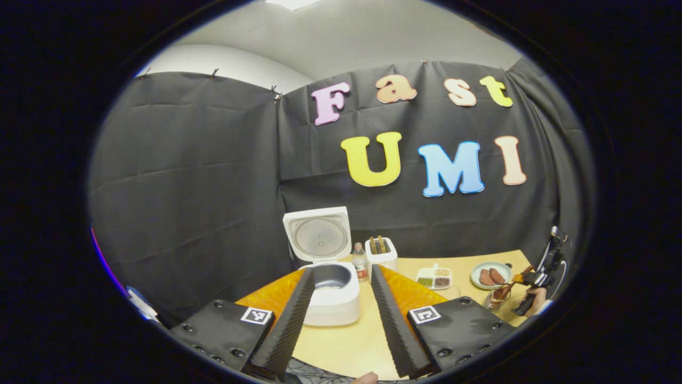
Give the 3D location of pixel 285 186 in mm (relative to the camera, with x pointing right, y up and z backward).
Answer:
(-434, 77, -1266)

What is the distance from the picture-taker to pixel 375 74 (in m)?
0.907

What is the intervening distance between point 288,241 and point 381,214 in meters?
0.741

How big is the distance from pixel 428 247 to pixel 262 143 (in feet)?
4.675

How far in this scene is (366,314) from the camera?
1.642 feet

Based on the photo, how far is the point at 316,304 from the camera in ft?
1.360

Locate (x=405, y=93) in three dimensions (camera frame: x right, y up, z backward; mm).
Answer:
(407, 733, -838)

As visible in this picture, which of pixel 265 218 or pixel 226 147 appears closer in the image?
pixel 226 147

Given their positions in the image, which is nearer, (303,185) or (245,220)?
(245,220)

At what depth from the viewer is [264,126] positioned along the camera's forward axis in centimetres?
117.9

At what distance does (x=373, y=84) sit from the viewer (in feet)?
3.034

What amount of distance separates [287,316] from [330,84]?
1469 millimetres

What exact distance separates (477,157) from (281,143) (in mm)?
1385

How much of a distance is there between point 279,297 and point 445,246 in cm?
107.0

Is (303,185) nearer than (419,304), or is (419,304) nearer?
(419,304)

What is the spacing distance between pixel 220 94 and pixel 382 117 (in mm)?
1168

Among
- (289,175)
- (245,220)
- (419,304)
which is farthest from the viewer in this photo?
(289,175)

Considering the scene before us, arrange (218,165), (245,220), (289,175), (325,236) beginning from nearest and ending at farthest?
(325,236) < (218,165) < (245,220) < (289,175)

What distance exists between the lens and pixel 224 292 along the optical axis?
0.671 meters

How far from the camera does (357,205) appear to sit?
1.058 metres

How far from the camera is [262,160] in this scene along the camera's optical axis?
3.756ft

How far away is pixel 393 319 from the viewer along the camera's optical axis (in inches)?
2.53

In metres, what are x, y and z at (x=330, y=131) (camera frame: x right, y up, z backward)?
(-0.077, 0.495, -1.092)
